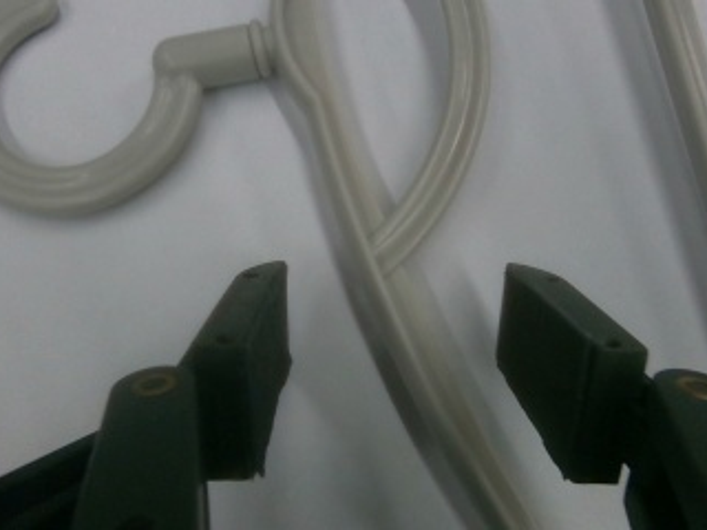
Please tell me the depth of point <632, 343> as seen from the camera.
2.7 in
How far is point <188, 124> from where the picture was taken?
4.5 in
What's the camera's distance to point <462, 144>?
4.5 in
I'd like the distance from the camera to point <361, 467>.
4.2 in
